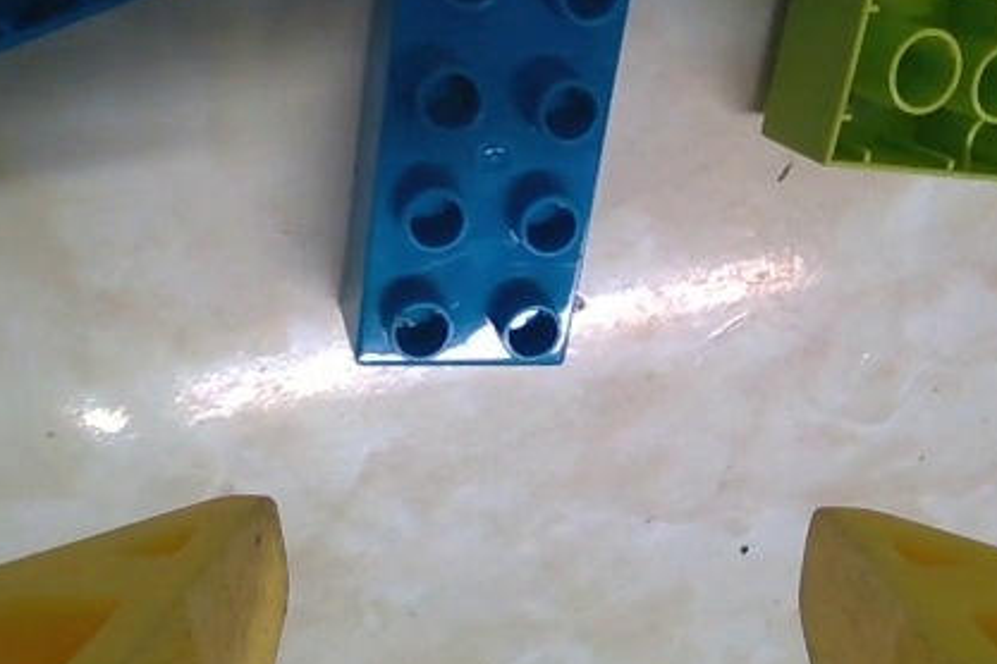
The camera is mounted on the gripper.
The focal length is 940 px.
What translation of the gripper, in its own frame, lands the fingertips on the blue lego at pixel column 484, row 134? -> 0.008 metres left, 0.025 metres up, 0.048 metres forward
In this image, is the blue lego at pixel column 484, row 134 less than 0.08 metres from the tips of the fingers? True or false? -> true
